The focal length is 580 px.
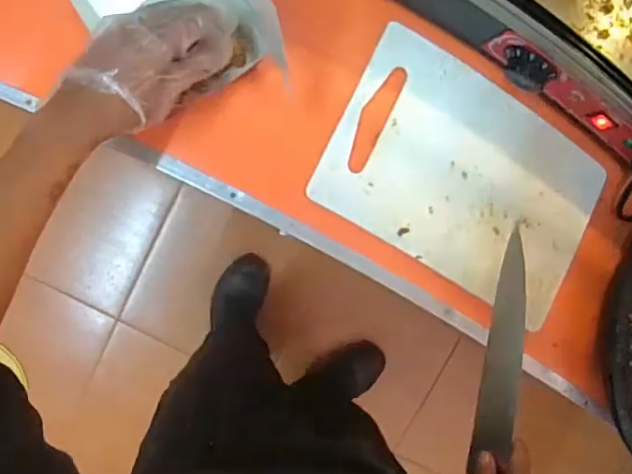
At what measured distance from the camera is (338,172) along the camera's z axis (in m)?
0.558

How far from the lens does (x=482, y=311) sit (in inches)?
23.30

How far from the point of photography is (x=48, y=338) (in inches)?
52.53

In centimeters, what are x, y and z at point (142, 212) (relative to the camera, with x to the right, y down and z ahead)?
(-42.0, -6.4, 136.0)

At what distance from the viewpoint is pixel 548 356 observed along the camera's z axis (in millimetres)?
613

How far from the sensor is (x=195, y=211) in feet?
4.524

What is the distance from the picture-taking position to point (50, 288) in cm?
133.0

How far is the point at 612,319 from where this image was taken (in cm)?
59.5

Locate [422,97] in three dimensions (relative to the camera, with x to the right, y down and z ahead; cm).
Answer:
(11.2, -14.3, 57.1)

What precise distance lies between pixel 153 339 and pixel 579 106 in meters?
1.146

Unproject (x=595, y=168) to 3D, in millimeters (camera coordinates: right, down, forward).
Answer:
(324, -88, 602)

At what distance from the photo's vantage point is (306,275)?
1.399 m

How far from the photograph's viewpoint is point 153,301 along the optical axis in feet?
4.501

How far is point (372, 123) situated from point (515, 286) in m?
0.209
